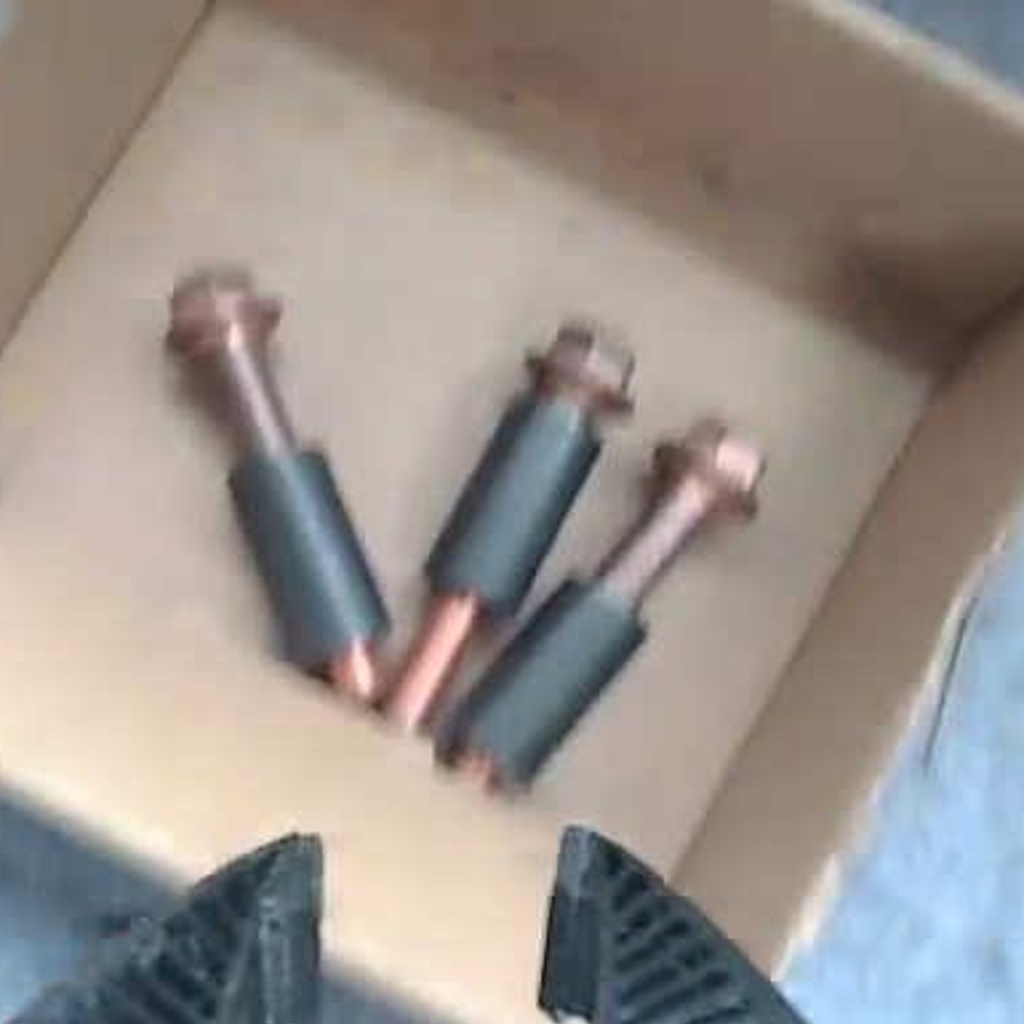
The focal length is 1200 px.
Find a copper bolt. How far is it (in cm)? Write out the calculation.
Pixel: (710, 468)
Edges: (604, 562), (749, 445)
Apparent size = sqrt((749 - 604)**2 + (562 - 445)**2) = 186 px
Actual size ~ 3.0 cm
Depth = focal length * actual size / apparent size = 1200 * 3.0 / 186 = 19.4 cm
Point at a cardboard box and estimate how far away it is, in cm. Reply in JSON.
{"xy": [852, 252], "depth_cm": 21.2}
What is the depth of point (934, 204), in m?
0.191
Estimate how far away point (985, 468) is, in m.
0.179
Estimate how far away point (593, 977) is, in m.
0.102
